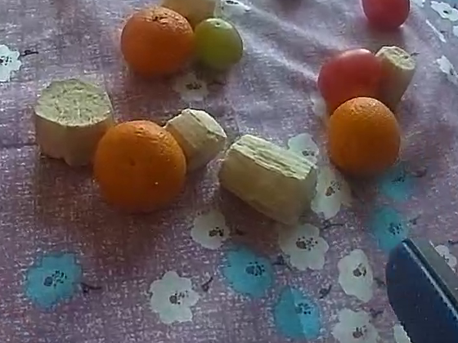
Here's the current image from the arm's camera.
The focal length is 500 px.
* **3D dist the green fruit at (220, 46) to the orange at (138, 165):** 3.7 inches
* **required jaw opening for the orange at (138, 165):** 1.4 inches
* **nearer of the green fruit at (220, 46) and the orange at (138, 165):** the orange
